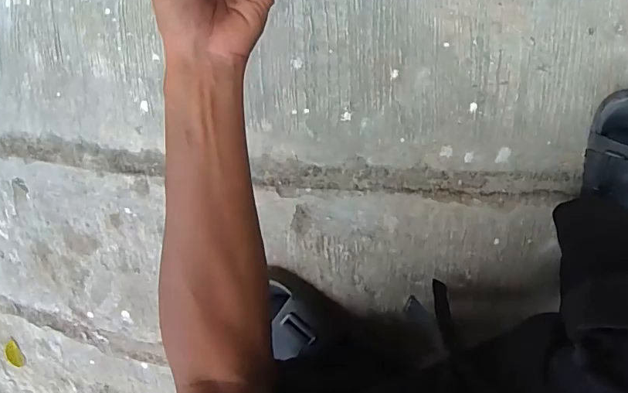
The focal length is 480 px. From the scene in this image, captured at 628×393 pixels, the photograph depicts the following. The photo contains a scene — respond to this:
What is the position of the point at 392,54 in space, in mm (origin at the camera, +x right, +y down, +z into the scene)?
(81, -150, 482)

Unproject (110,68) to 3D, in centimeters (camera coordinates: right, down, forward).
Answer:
(-25.9, -14.1, 53.9)

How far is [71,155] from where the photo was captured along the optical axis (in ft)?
1.99

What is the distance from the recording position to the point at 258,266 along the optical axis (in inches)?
13.51

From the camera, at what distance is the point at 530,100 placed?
1.561 ft

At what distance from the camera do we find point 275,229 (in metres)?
0.60

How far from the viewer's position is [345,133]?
52.9 centimetres

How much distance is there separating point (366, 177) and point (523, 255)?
225 millimetres

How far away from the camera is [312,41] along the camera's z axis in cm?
49.1

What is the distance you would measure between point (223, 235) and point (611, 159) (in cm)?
39.6

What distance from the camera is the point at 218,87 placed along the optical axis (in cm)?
30.7

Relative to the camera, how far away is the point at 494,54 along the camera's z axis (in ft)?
1.52

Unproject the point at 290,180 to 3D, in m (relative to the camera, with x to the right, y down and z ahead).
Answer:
(-0.028, -0.019, 0.568)

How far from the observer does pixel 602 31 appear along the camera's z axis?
0.43 meters
